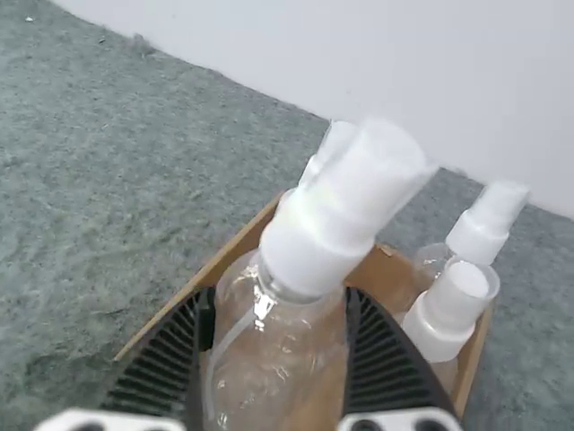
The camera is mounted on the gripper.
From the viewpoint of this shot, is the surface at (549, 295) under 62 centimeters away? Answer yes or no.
yes

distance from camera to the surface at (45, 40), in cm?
51.7

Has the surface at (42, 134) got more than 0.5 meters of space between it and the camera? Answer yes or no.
no

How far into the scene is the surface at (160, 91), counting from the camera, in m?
0.476

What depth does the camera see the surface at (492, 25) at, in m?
0.368

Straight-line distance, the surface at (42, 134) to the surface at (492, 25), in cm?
43.5

